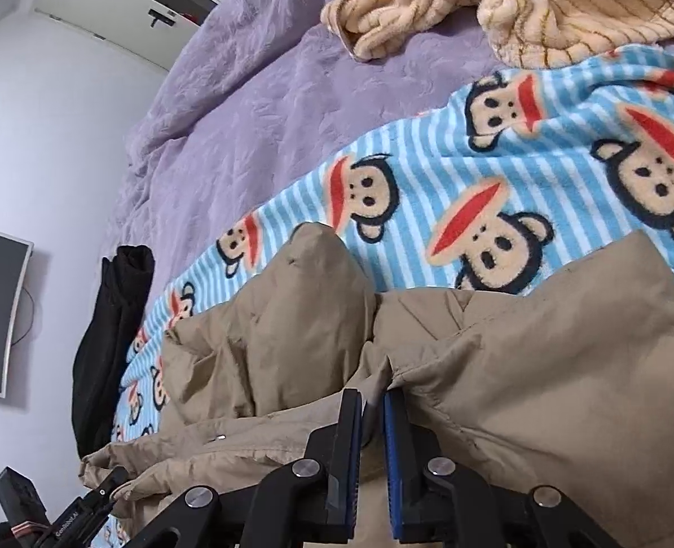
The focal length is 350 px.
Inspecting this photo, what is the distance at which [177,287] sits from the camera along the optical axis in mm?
439

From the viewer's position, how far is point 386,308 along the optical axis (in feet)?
0.70

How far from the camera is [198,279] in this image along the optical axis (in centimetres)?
41.1

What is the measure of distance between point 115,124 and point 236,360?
2.45m

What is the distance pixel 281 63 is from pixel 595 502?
0.69 meters

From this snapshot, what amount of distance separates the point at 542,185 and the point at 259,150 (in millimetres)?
360

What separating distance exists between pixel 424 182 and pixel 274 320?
14.2 cm

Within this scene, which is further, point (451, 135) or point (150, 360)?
point (150, 360)

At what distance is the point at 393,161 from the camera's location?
257 mm

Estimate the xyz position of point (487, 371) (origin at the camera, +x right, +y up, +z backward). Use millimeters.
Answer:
(57, -36, -118)

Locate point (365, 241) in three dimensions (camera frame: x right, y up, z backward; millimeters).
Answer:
(22, 25, -270)

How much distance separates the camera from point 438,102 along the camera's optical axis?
0.917 feet

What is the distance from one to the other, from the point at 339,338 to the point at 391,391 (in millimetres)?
86

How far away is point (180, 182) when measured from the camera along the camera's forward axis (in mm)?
628

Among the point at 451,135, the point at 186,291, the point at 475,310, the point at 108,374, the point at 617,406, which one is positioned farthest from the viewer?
the point at 108,374

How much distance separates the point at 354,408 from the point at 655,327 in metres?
0.13

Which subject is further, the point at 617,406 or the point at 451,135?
the point at 451,135

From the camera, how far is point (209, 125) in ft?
2.15

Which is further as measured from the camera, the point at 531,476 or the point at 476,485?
the point at 531,476

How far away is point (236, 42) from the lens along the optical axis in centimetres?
60.9

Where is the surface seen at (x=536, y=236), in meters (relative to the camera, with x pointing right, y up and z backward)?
(0.117, 0.025, -0.182)

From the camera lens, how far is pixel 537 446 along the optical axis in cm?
10.8

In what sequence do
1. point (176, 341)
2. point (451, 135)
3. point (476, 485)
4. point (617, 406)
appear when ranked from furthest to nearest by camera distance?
1. point (176, 341)
2. point (451, 135)
3. point (617, 406)
4. point (476, 485)
